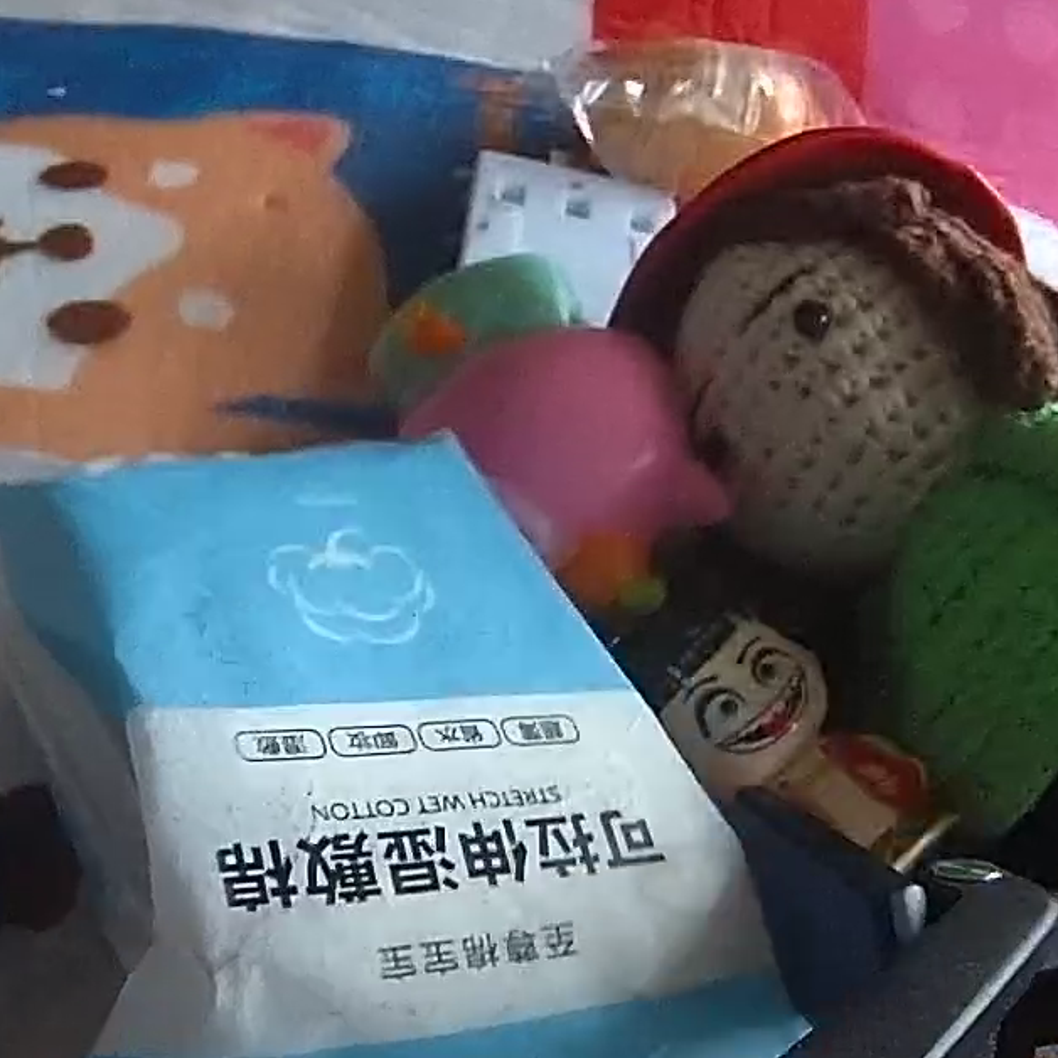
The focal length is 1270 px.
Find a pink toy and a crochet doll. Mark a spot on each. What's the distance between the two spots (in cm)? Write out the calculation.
Pink toy: at (568, 422), depth ≈ 18.4 cm
Crochet doll: at (924, 428), depth ≈ 16.5 cm
Gap across the image ≈ 4.9 cm
Depth gap = 18.4 - 16.5 = 1.9 cm
Distance = sqrt(gap across the image^2 + depth gap^2) = sqrt(4.9^2 + 1.9^2) = 5.3 cm
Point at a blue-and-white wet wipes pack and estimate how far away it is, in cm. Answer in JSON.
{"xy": [408, 876], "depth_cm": 11.4}
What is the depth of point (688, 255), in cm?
19.3
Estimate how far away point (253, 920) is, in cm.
11.0
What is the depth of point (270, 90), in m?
0.34
